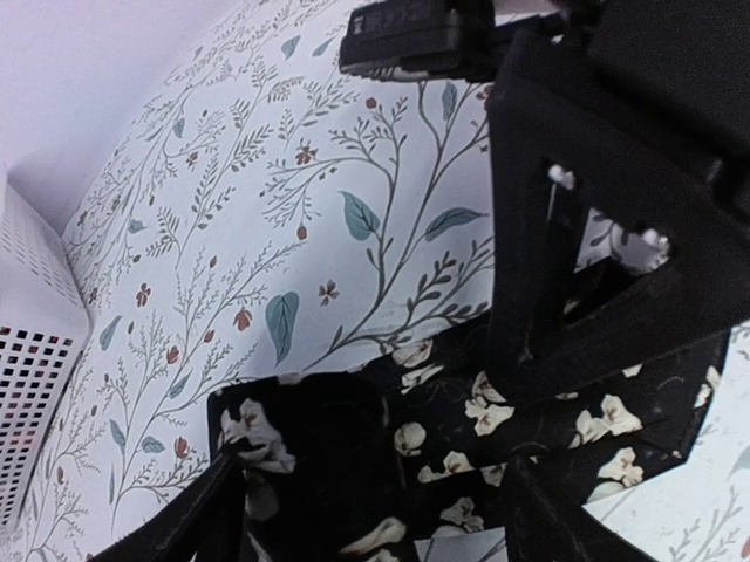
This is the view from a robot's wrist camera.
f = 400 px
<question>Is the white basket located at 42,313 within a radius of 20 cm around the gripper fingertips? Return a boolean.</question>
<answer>false</answer>
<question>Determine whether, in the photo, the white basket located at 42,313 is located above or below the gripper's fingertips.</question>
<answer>above</answer>
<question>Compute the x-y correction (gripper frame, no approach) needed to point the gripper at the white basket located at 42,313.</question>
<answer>22.0 cm to the left / 2.3 cm down</answer>
